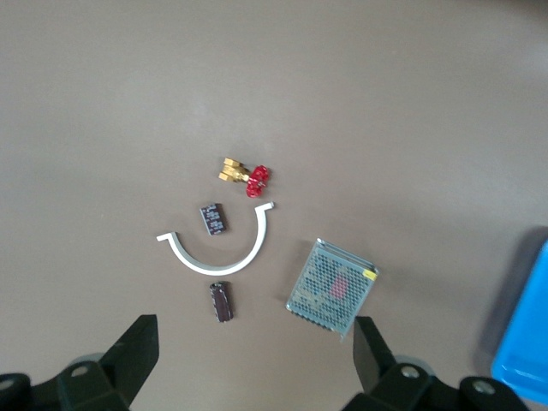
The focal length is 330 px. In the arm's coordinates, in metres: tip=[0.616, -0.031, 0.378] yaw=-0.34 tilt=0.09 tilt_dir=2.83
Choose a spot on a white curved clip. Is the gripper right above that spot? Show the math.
White curved clip: pixel (210, 270)
Where the gripper would land: (292, 225)
Offset right in the image ≈ -0.135 m
Offset up in the image ≈ -0.071 m
Image right, in the arm's axes = (cos(yaw), sin(yaw)) = (cos(-0.34), sin(-0.34)) = (0.943, -0.333)
Image up, in the arm's axes = (-sin(yaw), cos(yaw)) = (0.333, 0.943)
Move = offset right × image right + offset up × image up = -0.135 × (0.943, -0.333) + (-0.071) × (0.333, 0.943) = (-0.151, -0.022) m
Goal = tip + move = (0.616, -0.031) + (-0.151, -0.022) = (0.465, -0.053) m
Distance to move = √((-0.151)² + (-0.022)²) = 0.153 m
Lined up (within 0.02 m)? 0.153 ≥ 0.02, so no
